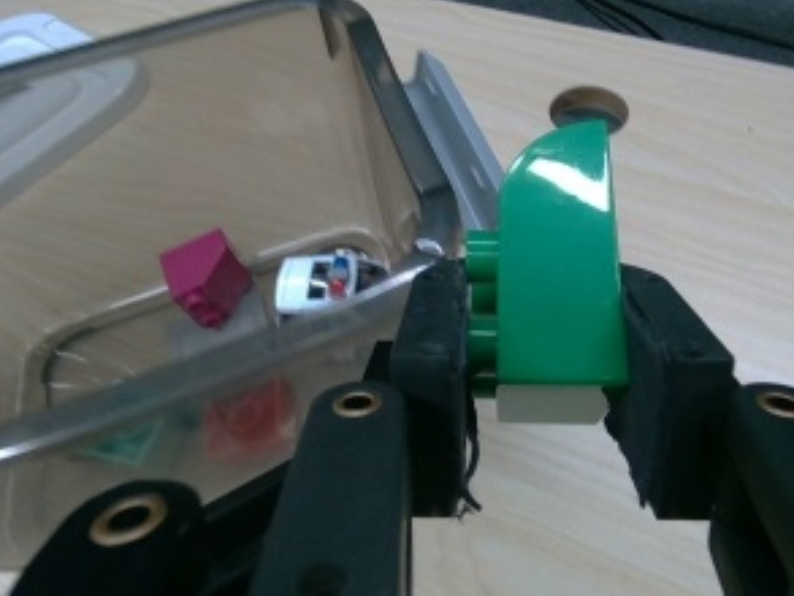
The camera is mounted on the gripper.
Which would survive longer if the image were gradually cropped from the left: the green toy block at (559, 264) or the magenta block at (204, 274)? the green toy block
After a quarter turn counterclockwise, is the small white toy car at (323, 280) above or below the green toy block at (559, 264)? below
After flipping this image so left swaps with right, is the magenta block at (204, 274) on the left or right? right
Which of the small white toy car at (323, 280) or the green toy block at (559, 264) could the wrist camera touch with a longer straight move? the small white toy car
